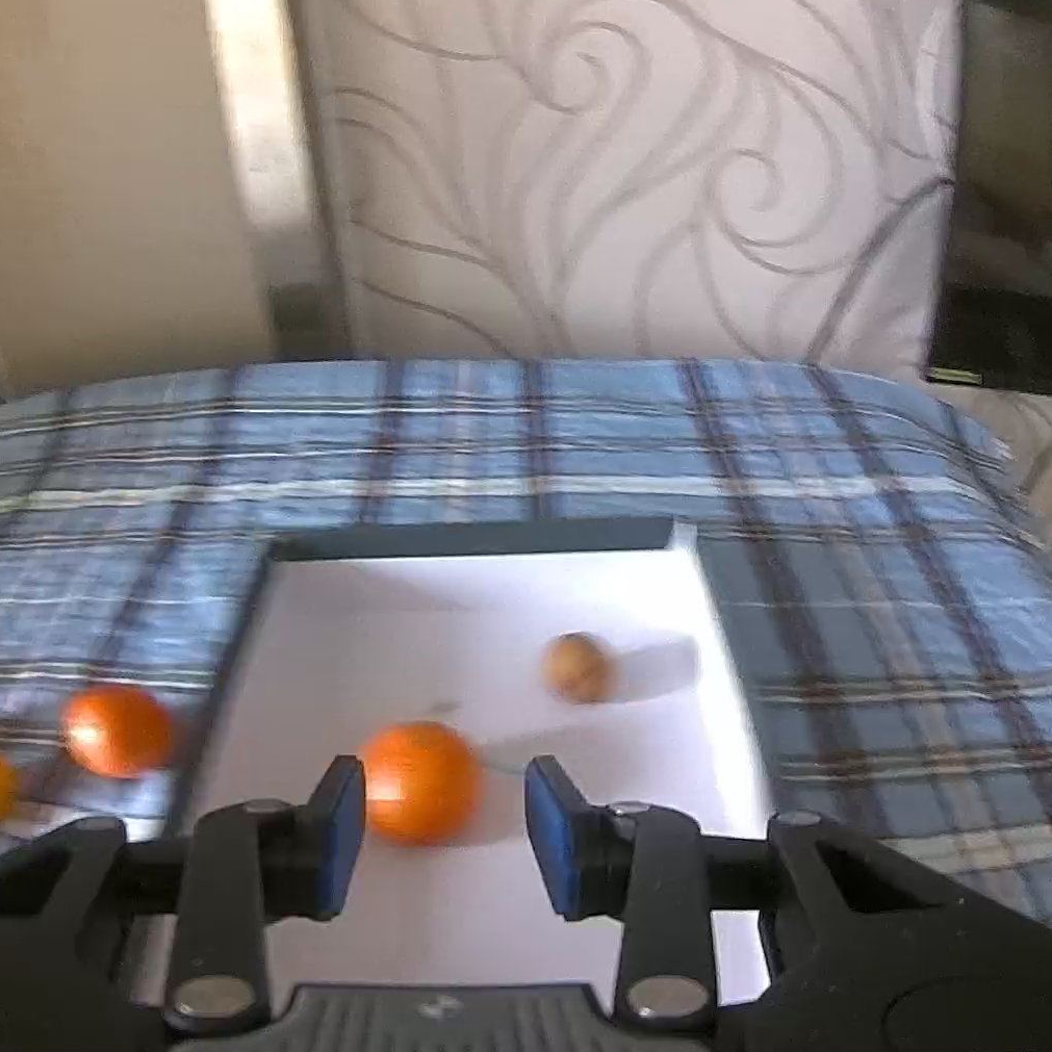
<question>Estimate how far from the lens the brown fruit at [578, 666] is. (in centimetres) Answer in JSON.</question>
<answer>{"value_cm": 27.1}</answer>
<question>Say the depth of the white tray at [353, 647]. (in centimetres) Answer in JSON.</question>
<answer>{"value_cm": 30.7}</answer>
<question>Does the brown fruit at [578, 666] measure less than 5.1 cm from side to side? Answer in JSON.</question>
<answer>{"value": true}</answer>
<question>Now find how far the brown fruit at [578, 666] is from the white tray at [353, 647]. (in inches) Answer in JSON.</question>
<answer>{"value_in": 3.6}</answer>
